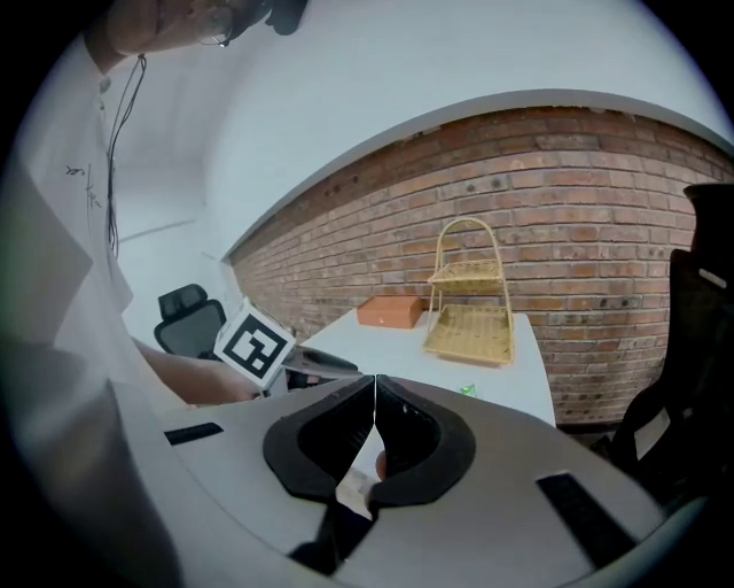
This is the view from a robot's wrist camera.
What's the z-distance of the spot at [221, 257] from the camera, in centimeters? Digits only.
191.6
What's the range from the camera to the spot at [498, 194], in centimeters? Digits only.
44.1
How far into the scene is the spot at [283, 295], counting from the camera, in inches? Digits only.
55.9
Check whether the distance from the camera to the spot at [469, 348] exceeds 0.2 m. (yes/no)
Yes.
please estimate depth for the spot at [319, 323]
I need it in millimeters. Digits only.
1226
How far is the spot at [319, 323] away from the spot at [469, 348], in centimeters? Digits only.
104.8
